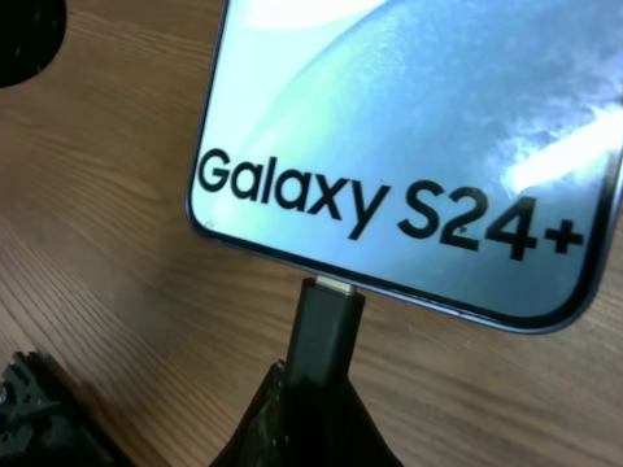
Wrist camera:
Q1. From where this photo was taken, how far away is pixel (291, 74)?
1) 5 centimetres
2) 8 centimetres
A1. 2) 8 centimetres

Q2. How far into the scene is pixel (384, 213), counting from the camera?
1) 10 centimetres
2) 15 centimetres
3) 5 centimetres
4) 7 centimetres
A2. 4) 7 centimetres

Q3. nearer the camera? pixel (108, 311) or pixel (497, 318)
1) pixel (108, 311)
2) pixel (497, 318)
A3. 2) pixel (497, 318)

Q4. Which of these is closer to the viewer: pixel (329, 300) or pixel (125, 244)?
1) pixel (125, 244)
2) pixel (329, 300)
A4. 2) pixel (329, 300)

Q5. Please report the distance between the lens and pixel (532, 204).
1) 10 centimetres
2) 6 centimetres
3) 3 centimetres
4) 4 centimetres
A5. 2) 6 centimetres

